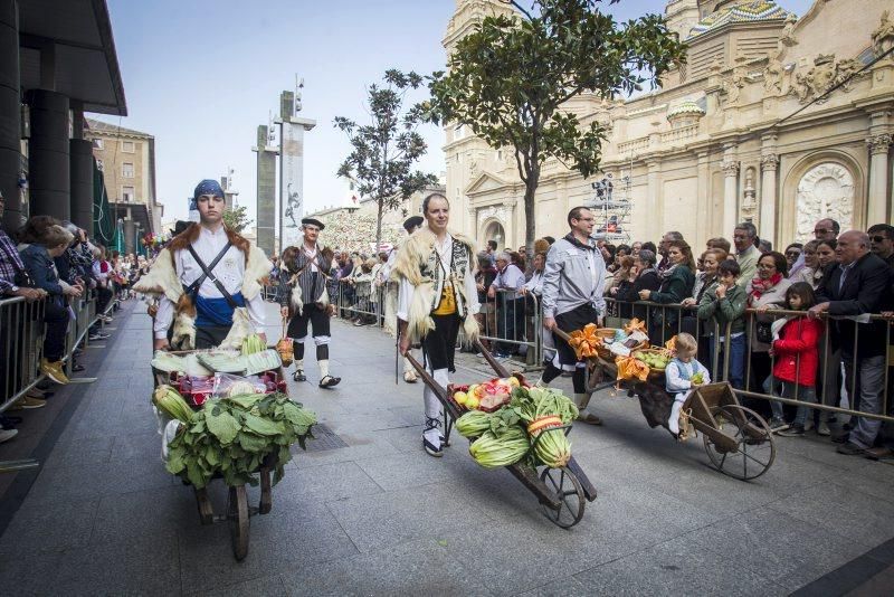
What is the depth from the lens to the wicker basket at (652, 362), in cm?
436.9
